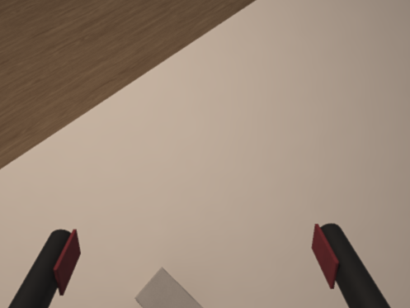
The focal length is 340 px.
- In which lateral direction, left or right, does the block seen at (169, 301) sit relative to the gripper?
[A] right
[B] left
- [B] left
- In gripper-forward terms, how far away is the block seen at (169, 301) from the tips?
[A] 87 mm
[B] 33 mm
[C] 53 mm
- [A] 87 mm
